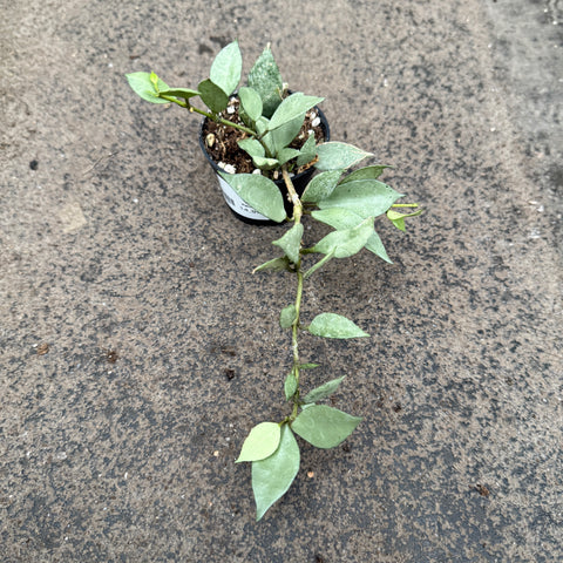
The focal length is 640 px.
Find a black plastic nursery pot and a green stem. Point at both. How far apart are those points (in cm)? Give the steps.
Black plastic nursery pot: at (243, 205), depth ~ 54.0 cm
Green stem: at (298, 293), depth ~ 46.3 cm
Difference across the image ~ 8.5 cm
Depth difference = 54.0 - 46.3 = 7.7 cm
Straight-line distance = sqrt(difference across the image**2 + depth difference**2) = sqrt(8.5**2 + 7.7**2) = 11.5 cm
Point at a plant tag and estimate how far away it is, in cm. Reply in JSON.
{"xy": [238, 202], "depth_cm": 53.8}
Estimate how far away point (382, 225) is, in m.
0.579
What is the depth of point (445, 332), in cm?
53.7
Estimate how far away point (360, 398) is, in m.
0.516
